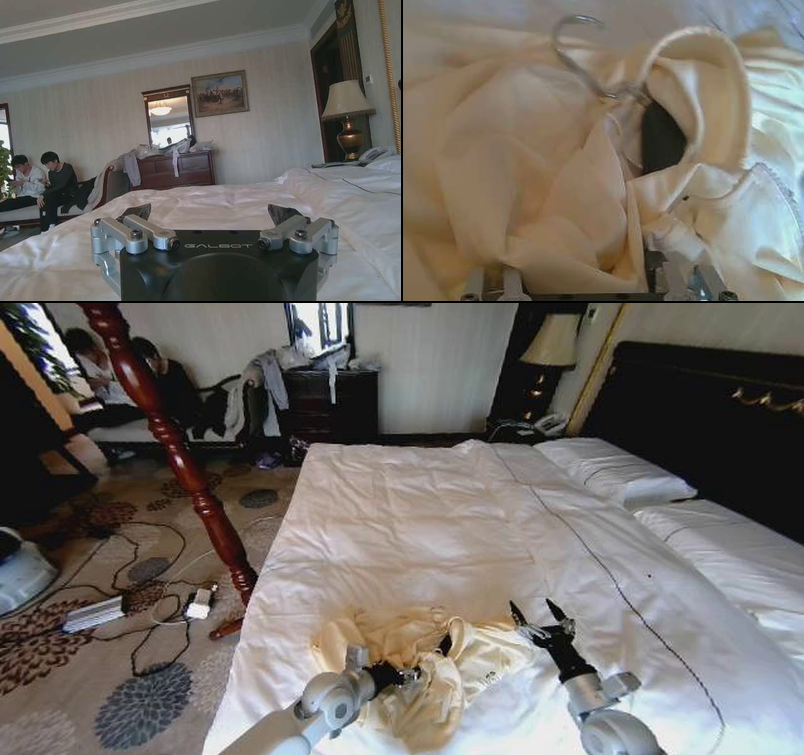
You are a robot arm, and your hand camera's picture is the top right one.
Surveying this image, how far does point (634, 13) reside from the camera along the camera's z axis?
52.7 cm

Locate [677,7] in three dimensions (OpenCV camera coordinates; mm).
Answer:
(113, -223, 629)

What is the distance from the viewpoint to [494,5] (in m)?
0.360

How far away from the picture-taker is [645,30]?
50.4cm

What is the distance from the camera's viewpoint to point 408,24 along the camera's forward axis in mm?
263

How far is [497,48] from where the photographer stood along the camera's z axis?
289 millimetres

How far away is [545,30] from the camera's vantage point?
1.246 feet

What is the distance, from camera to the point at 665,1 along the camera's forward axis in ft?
2.033

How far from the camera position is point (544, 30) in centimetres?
37.9

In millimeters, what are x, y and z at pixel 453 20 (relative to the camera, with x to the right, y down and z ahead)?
(-122, -106, 308)

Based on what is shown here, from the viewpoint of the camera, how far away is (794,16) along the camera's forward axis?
2.610 ft
